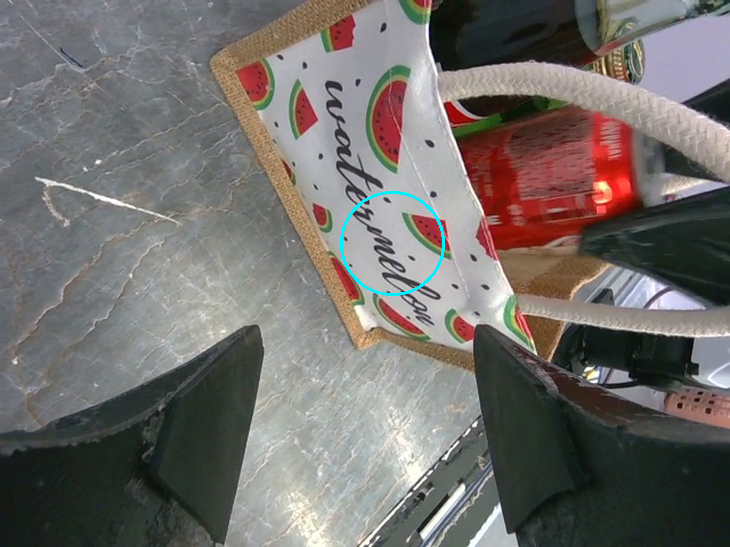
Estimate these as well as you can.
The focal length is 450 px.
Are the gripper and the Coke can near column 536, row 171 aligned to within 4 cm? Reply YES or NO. NO
